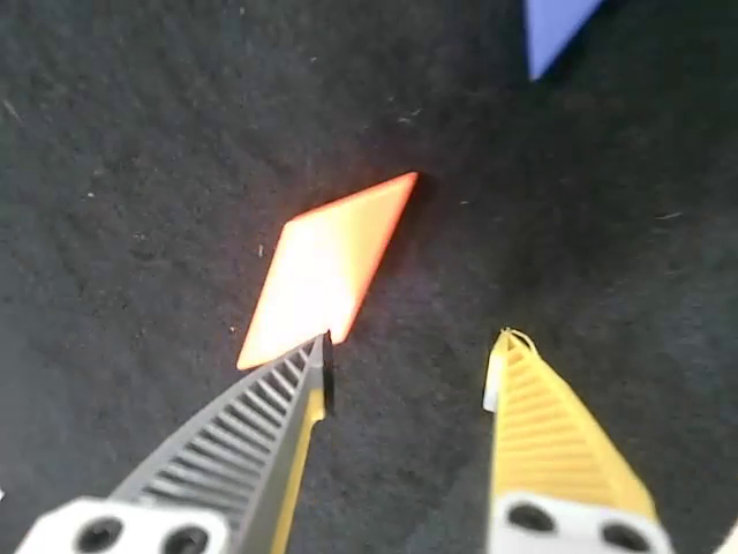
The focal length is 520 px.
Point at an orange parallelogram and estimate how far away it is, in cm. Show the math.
Location: (328, 264)
Edge pixels: (276, 248), (366, 288)
Span in the image = √((366 - 276)² + (288 - 248)²) = 98 px
Real span ≈ 2.9 cm
Distance = focal length × real span / span in the image = 520 × 2.9 / 98 = 15.4 cm
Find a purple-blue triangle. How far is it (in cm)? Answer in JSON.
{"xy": [555, 29], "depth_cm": 11.1}
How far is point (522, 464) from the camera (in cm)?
8.8
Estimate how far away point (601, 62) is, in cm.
11.5
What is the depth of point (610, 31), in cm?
11.2
